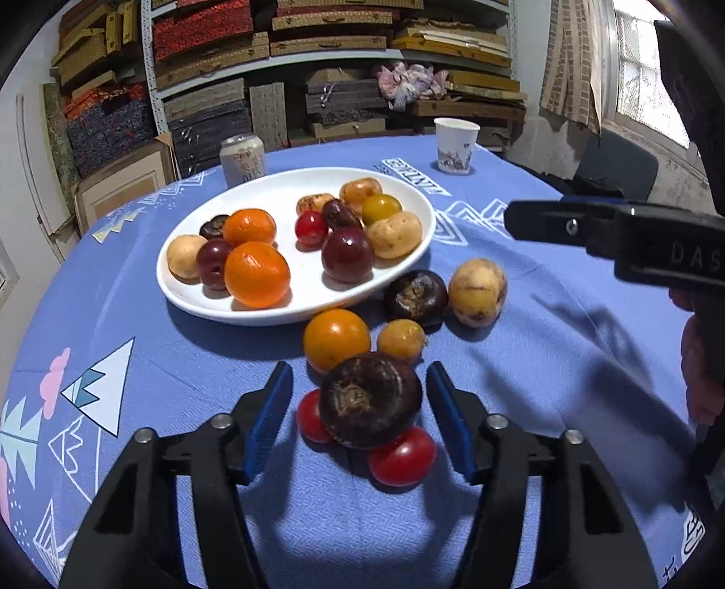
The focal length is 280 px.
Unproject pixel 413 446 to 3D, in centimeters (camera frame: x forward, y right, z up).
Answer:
(10.5, 2.3, -6.2)

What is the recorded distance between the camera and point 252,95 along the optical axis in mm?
950

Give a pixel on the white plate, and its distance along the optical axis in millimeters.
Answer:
[190, 290], 200 millimeters

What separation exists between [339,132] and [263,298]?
4.151 ft

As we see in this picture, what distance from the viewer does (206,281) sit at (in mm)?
187

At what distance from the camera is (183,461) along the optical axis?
6.0 centimetres

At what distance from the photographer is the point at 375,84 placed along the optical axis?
41.05 inches

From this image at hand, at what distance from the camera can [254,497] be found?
0.108 m

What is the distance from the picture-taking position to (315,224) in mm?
225

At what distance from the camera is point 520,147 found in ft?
4.443

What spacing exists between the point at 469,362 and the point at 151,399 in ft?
0.711

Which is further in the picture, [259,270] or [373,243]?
[373,243]

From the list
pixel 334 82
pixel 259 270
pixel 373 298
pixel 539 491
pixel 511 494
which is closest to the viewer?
pixel 511 494

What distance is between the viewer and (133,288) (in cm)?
23.1

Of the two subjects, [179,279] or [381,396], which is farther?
[179,279]

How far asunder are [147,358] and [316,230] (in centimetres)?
17.7

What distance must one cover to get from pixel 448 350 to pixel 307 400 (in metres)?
0.094

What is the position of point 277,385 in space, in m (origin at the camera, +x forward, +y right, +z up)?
(0.100, -0.031, -0.033)
